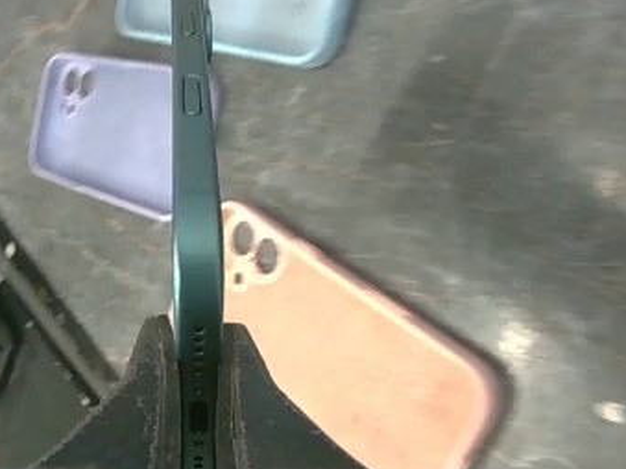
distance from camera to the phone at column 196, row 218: 4 in
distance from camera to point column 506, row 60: 10 in
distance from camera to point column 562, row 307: 10 in
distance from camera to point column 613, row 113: 9 in
